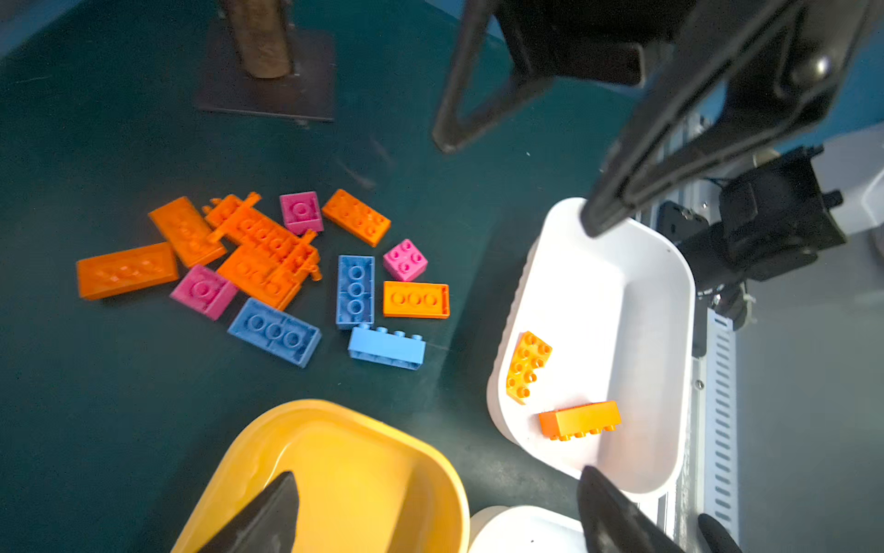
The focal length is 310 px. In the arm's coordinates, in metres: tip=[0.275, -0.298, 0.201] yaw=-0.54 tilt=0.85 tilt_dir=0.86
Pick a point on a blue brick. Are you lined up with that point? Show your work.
Blue brick: at (262, 325)
Where the gripper would land, going straight down: (392, 451)
Offset right in the picture ≈ -0.115 m
Offset up in the picture ≈ 0.095 m
Picture right, in the arm's axes = (cos(yaw), sin(yaw)) = (cos(-0.54), sin(-0.54)) = (0.858, -0.514)
Picture up, in the arm's axes = (-sin(yaw), cos(yaw)) = (0.514, 0.858)
Move = offset right * picture right + offset up * picture up = -0.115 * (0.858, -0.514) + 0.095 * (0.514, 0.858) = (-0.050, 0.141) m
New position = tip + move = (0.275, -0.298) + (-0.050, 0.141) = (0.225, -0.157) m
Distance to move = sqrt((-0.050)^2 + 0.141^2) = 0.150 m
Lined up (within 0.02 m)? 0.150 >= 0.02, so no
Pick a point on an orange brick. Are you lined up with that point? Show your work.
Orange brick: at (142, 267)
Where the gripper would land, going straight down: (392, 451)
Offset right in the picture ≈ -0.217 m
Offset up in the picture ≈ 0.139 m
Picture right, in the arm's axes = (cos(yaw), sin(yaw)) = (cos(-0.54), sin(-0.54)) = (0.858, -0.514)
Picture up, in the arm's axes = (-sin(yaw), cos(yaw)) = (0.514, 0.858)
Move = offset right * picture right + offset up * picture up = -0.217 * (0.858, -0.514) + 0.139 * (0.514, 0.858) = (-0.115, 0.231) m
New position = tip + move = (0.275, -0.298) + (-0.115, 0.231) = (0.160, -0.067) m
Distance to move = sqrt((-0.115)^2 + 0.231^2) = 0.258 m
Lined up (within 0.02 m)? 0.258 >= 0.02, so no
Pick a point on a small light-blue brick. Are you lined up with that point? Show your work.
Small light-blue brick: at (354, 266)
Where the gripper would land, going straight down: (392, 451)
Offset right in the picture ≈ -0.042 m
Offset up in the picture ≈ 0.148 m
Picture right, in the arm's axes = (cos(yaw), sin(yaw)) = (cos(-0.54), sin(-0.54)) = (0.858, -0.514)
Picture up, in the arm's axes = (-sin(yaw), cos(yaw)) = (0.514, 0.858)
Move = offset right * picture right + offset up * picture up = -0.042 * (0.858, -0.514) + 0.148 * (0.514, 0.858) = (0.040, 0.149) m
New position = tip + move = (0.275, -0.298) + (0.040, 0.149) = (0.315, -0.149) m
Distance to move = sqrt(0.040^2 + 0.149^2) = 0.154 m
Lined up (within 0.02 m)? 0.154 >= 0.02, so no
